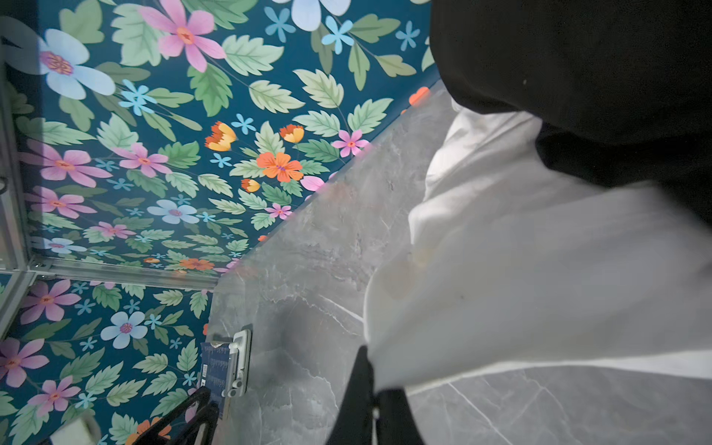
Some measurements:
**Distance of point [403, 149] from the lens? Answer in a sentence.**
That's 34.2 centimetres.

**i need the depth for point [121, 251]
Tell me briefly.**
Maybe 62.3 centimetres.

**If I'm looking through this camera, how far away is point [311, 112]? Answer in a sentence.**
I'd estimate 37.4 centimetres.

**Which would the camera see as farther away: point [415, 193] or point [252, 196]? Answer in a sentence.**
Point [252, 196] is further.

